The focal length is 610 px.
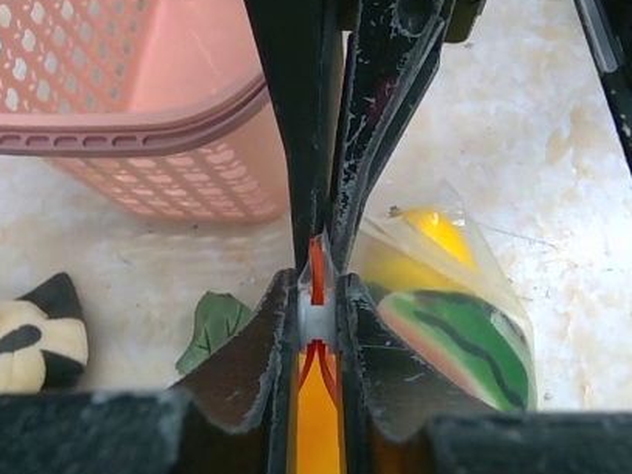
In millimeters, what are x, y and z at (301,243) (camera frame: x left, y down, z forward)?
(4, 2, 156)

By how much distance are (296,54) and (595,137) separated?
35.3 cm

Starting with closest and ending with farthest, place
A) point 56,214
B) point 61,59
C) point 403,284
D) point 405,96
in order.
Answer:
point 405,96, point 403,284, point 61,59, point 56,214

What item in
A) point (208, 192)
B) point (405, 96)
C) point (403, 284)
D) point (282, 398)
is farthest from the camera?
point (208, 192)

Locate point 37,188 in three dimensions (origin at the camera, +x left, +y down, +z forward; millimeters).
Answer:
(223, -39, 482)

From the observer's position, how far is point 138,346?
419 mm

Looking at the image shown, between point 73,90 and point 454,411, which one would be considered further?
point 73,90

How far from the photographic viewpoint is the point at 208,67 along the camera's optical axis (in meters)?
0.49

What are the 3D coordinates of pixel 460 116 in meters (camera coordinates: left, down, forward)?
(-0.106, -0.088, 0.439)

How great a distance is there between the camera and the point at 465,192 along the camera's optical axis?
0.42m

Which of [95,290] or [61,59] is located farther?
[95,290]

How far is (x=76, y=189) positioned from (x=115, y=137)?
22.4cm

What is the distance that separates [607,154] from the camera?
410mm

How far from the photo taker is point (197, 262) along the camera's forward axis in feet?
1.42

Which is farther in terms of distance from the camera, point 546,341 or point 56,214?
point 56,214

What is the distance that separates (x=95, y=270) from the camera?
446mm

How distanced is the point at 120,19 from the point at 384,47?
0.42 meters

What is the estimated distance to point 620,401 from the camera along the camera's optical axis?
1.167ft

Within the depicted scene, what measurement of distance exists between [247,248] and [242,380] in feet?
1.14

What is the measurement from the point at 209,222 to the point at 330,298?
0.31 m

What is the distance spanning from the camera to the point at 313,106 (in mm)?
132

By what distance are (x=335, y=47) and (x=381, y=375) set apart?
7.4 centimetres

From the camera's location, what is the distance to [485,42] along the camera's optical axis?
1.504ft
